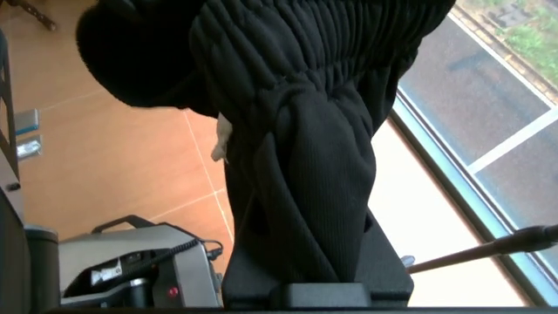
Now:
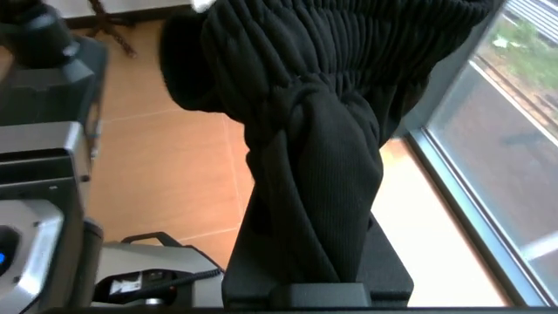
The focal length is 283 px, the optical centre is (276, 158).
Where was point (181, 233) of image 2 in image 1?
[152, 212]
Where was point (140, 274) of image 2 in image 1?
[118, 260]
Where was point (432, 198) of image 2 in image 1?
[390, 132]
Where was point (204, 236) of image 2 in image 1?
[176, 210]
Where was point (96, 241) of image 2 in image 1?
[49, 246]
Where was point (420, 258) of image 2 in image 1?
[385, 190]
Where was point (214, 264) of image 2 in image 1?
[190, 235]
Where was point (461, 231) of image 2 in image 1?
[419, 158]
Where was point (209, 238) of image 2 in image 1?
[182, 211]
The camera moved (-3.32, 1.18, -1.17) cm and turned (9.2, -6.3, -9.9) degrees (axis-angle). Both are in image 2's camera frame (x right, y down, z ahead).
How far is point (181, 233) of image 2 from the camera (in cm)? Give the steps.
In image 1: (152, 212)
Lens distortion: small
Corrected for the turn = (152, 212) rotated by (-9.2, 6.3, 9.9) degrees = (172, 238)
Disparity in x = 172 - 181 = -9 px, too small to triangulate
Depth ≈ 125.0 cm
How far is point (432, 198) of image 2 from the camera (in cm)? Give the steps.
In image 1: (390, 132)
Lens distortion: small
Corrected for the turn = (390, 132) rotated by (-9.2, 6.3, 9.9) degrees = (427, 201)
Disparity in x = 427 - 432 = -5 px, too small to triangulate
Depth ≈ 133.1 cm
